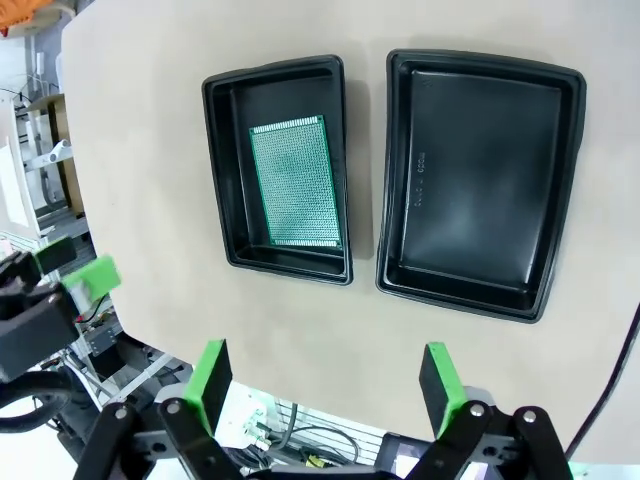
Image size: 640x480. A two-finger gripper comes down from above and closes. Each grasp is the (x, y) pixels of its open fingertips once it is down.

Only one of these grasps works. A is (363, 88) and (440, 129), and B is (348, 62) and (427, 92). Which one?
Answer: A

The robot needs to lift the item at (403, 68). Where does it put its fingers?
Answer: [[536, 194], [574, 202]]

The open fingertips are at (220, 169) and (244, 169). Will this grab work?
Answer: Yes

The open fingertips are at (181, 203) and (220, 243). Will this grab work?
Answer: No

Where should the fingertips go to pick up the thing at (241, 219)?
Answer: [[328, 162], [378, 172]]

